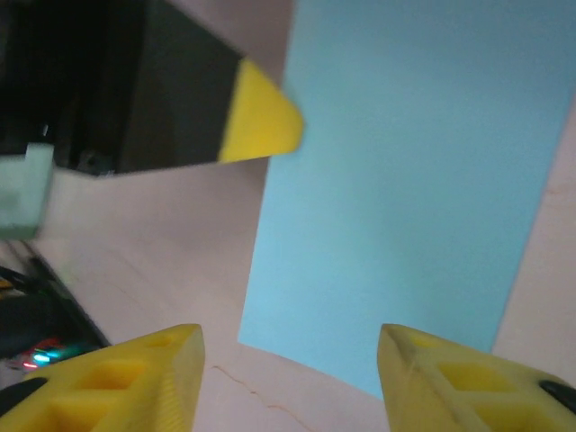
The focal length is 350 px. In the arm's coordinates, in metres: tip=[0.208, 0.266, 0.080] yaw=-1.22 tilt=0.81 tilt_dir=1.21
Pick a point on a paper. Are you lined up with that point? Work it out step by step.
Paper: pixel (399, 215)
Going straight down, the gripper lands at: (394, 299)
Gap right in the image ~ 0.002 m
Gap up in the image ~ 0.035 m
Image right, in the arm's axes = (cos(yaw), sin(yaw)) = (cos(-1.22), sin(-1.22)) = (0.344, -0.939)
Image up, in the arm's axes = (-sin(yaw), cos(yaw)) = (0.939, 0.344)
Move = gap right * image right + gap up * image up = 0.002 * (0.344, -0.939) + 0.035 * (0.939, 0.344) = (0.034, 0.010) m
New position = tip + move = (0.208, 0.266) + (0.034, 0.010) = (0.242, 0.276) m
Length of the move = sqrt(0.034**2 + 0.010**2) = 0.035 m
Lined up (within 0.02 m)? 0.035 >= 0.02, so no
